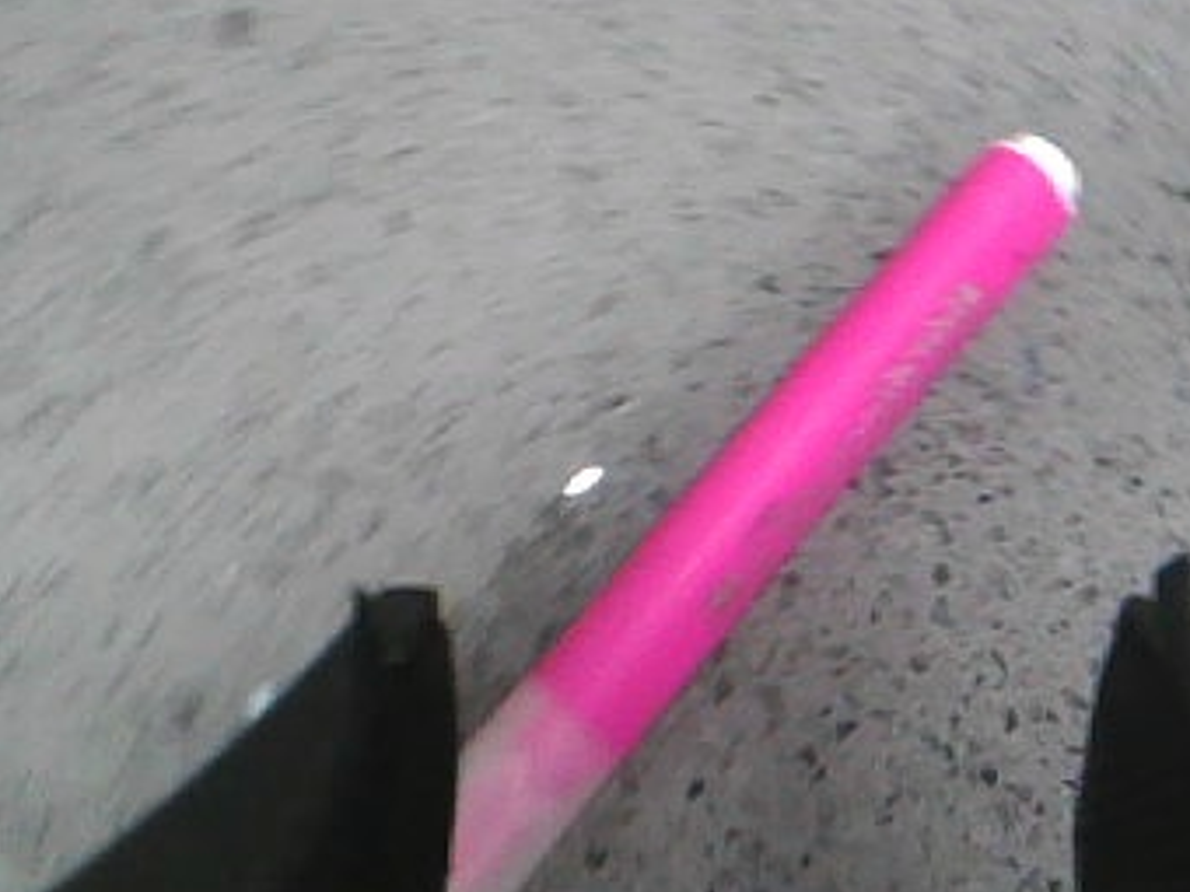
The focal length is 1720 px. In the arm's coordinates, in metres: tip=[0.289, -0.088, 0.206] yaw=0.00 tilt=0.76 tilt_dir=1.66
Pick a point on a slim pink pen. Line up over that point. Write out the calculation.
Slim pink pen: pixel (565, 729)
Going straight down, the gripper lands at: (812, 824)
Offset right in the picture ~ -0.029 m
Offset up in the picture ~ 0.009 m
Picture right, in the arm's axes = (cos(yaw), sin(yaw)) = (cos(0.00), sin(0.00)) = (1.000, 0.000)
Picture up, in the arm's axes = (-sin(yaw), cos(yaw)) = (0.000, 1.000)
Move = offset right * picture right + offset up * picture up = -0.029 * (1.000, 0.000) + 0.009 * (0.000, 1.000) = (-0.029, 0.009) m
New position = tip + move = (0.289, -0.088) + (-0.029, 0.009) = (0.260, -0.079) m
Length of the move = sqrt((-0.029)**2 + 0.009**2) = 0.030 m
Lined up before moving (within 0.02 m)? 0.030 >= 0.02, so no
